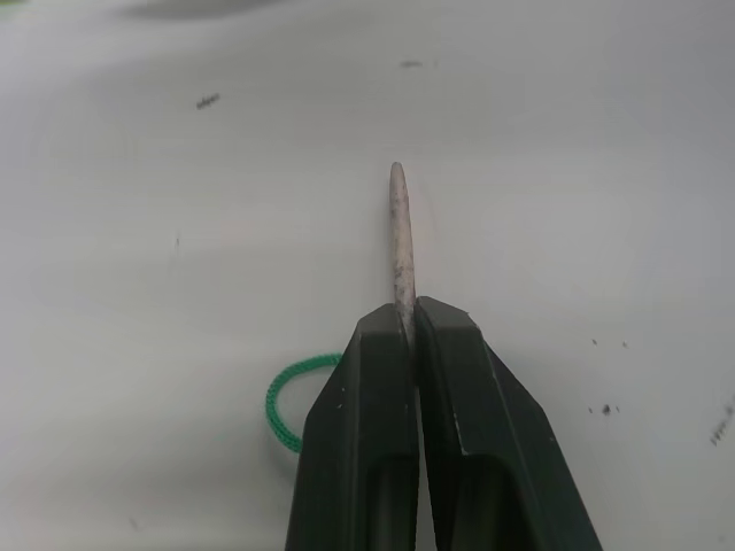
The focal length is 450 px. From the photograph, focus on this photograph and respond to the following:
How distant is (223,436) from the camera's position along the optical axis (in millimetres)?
96

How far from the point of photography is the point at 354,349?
0.246 feet

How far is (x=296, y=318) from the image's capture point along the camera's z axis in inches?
4.12

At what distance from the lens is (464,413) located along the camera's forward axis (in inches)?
2.46

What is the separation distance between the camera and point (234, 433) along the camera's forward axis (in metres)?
0.096

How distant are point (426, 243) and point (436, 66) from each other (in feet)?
0.190

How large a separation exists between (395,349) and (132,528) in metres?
0.071

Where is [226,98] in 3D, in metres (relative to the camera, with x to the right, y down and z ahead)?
(-0.042, -0.053, 0.136)

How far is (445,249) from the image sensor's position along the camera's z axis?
107 mm

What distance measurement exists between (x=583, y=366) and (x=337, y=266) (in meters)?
0.059

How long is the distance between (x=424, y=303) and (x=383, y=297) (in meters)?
0.015

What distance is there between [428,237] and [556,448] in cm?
5.8

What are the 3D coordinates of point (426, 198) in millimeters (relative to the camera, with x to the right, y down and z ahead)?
(15, -19, 112)

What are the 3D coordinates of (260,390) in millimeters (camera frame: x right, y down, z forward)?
(-23, 26, 99)

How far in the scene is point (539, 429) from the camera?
0.063m

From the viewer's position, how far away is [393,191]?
112mm

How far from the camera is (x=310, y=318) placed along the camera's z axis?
0.342ft
